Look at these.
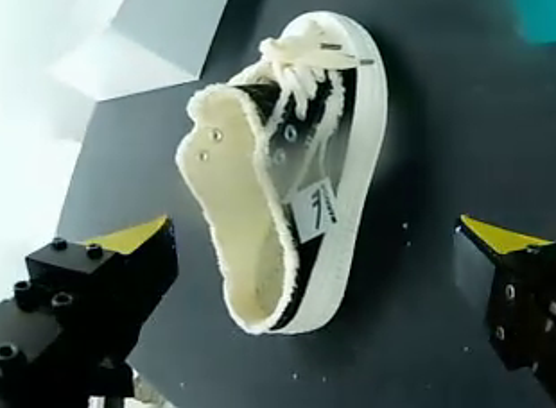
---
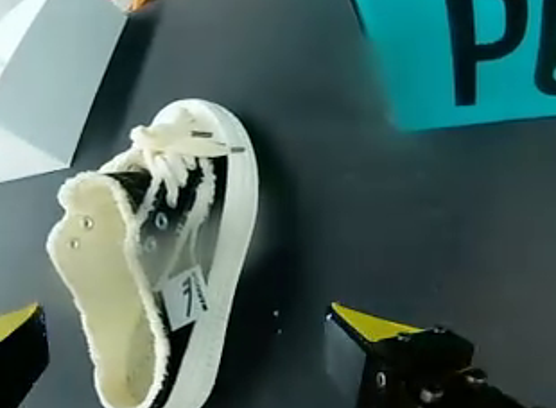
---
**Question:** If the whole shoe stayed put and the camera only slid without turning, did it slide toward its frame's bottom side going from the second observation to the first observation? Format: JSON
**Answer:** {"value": "yes"}

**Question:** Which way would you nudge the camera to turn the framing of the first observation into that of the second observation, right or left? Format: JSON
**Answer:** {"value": "right"}

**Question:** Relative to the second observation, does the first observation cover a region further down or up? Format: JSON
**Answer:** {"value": "down"}

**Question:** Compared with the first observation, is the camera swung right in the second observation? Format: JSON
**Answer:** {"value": "yes"}

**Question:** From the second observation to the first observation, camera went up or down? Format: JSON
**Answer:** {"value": "down"}

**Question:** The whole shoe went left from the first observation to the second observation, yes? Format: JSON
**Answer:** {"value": "yes"}

